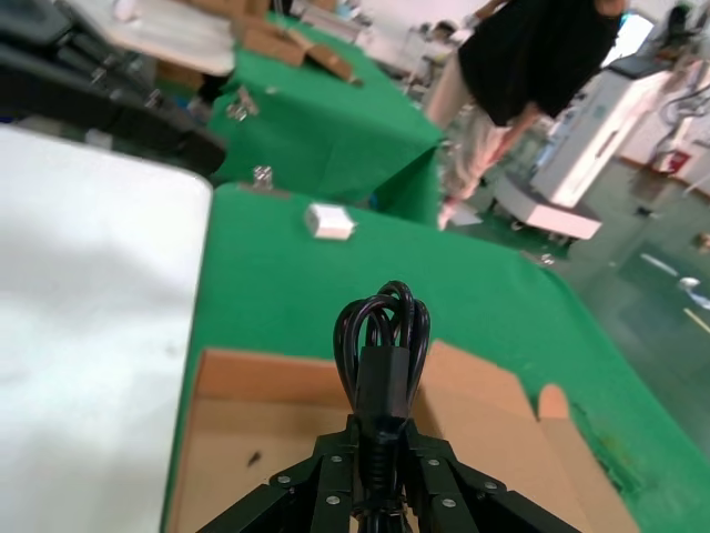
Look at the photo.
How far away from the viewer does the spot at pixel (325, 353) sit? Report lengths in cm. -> 42.5 cm
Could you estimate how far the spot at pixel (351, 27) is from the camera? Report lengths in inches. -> 152.5 in
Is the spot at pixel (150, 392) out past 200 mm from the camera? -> Yes
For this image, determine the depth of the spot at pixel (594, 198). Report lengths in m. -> 4.662 m
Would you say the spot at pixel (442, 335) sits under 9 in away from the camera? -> No
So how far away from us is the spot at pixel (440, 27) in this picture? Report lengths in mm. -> 5026 mm
